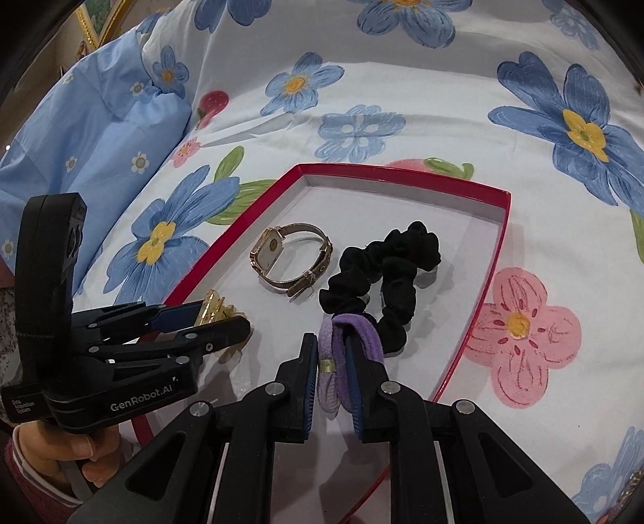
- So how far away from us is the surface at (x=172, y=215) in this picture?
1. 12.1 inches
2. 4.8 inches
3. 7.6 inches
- 1
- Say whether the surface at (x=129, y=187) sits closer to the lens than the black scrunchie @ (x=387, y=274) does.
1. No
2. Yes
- 1
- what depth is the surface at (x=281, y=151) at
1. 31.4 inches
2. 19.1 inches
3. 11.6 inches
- 3
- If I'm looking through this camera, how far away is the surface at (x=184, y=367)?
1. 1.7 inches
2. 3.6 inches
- 2
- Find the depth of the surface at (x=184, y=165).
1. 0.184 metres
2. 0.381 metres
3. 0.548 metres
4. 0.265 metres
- 2
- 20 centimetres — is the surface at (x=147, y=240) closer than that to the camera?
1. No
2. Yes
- 1
